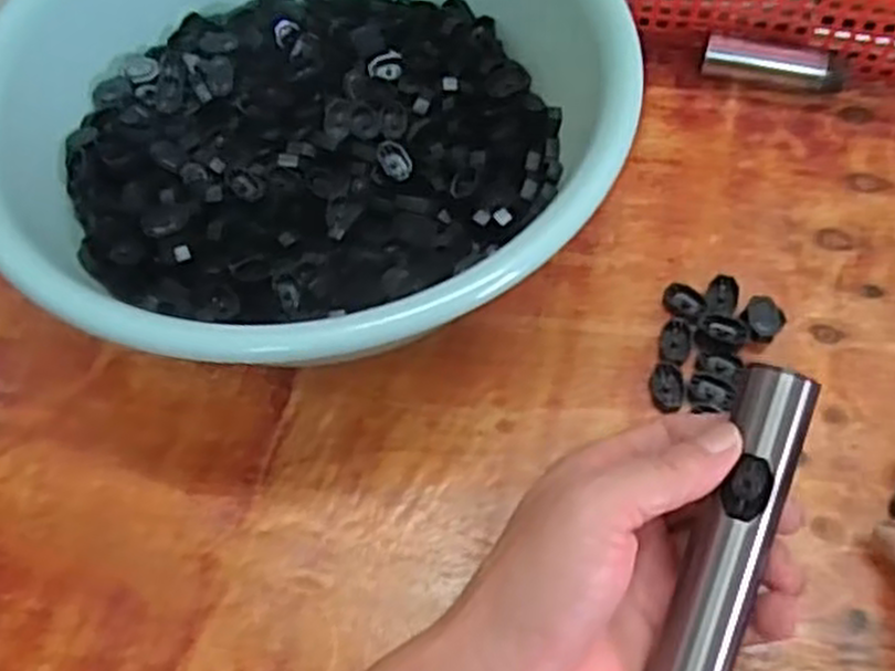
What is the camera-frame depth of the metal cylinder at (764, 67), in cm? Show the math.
Edges: (703, 54), (844, 75)
Real size across the view ≈ 7.8 cm
Size in pixels = √((844 − 703)² + (75 − 54)²) = 143 px
Focal length ≈ 880 px
Distance = focal length × real size / size in pixels = 880 × 7.8 / 143 = 48.0 cm
